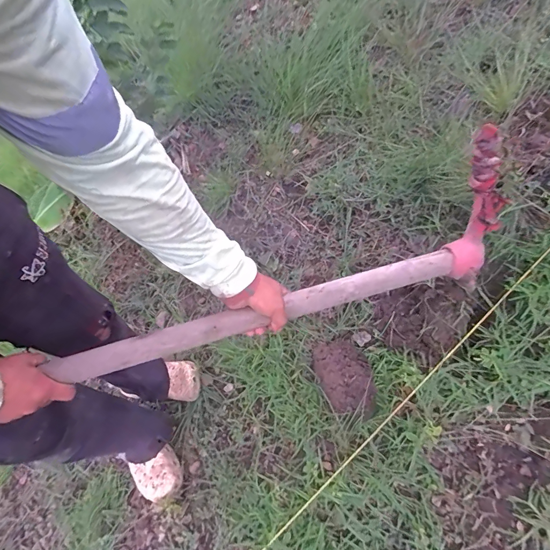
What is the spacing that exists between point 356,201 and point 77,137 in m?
0.77

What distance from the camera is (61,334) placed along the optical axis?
0.62m

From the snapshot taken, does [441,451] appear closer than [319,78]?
Yes

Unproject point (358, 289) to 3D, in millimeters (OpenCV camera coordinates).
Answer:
(145, 25, 608)

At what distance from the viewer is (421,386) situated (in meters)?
0.72

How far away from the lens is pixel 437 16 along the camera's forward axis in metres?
1.02

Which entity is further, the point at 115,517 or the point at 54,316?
the point at 115,517

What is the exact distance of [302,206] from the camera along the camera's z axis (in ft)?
3.47

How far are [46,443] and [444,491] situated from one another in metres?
0.70

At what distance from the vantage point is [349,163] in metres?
1.01

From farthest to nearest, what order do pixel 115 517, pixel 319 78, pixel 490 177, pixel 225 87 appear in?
1. pixel 225 87
2. pixel 319 78
3. pixel 115 517
4. pixel 490 177

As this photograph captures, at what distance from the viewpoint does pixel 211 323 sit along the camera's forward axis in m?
0.56

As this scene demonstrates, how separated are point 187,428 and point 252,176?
2.628 feet

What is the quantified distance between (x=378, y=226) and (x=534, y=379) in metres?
0.47

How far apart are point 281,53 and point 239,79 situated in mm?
174

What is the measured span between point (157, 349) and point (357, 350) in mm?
464

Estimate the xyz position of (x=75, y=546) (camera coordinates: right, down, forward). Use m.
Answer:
(-0.511, 0.695, 0.902)

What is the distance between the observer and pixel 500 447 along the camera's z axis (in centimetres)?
65.4

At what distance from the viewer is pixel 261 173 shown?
117.4cm

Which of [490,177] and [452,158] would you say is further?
[452,158]

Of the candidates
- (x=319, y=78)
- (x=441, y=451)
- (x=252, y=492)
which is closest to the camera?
(x=441, y=451)

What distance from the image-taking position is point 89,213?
1239mm

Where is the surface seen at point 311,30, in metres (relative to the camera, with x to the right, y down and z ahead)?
(0.131, -0.876, 1.261)
